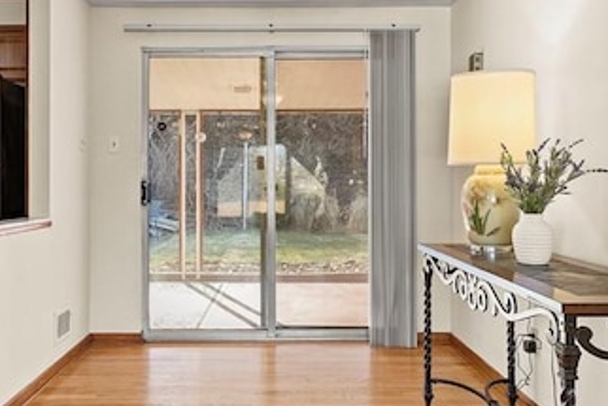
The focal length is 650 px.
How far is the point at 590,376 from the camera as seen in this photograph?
2.59 meters

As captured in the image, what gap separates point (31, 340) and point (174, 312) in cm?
134

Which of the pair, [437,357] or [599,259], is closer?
[599,259]

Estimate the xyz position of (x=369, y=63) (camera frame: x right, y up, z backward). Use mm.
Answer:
(447, 971, -4470)

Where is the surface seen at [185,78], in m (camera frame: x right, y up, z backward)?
(-0.84, 0.89, -4.54)

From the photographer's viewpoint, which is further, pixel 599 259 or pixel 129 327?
pixel 129 327

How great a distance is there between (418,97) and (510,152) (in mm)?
1689

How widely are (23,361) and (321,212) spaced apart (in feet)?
7.13

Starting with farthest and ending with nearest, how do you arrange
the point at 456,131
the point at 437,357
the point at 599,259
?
the point at 437,357 → the point at 456,131 → the point at 599,259

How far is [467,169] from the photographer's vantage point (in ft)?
13.8

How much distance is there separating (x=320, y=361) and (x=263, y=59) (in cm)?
209

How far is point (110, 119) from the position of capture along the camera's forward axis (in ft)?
14.6

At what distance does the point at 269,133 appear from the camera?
4550 mm

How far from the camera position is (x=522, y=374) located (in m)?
3.33

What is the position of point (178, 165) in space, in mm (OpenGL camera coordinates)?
(-891, 271, -4543)

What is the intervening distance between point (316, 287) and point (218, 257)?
2.41 feet

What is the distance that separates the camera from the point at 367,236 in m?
4.61

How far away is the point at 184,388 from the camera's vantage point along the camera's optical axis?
353 cm

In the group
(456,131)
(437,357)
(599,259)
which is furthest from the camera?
(437,357)

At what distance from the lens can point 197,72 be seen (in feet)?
14.9

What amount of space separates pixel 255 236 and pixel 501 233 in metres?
2.17

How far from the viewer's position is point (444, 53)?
14.8 ft

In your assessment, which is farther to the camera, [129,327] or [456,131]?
[129,327]
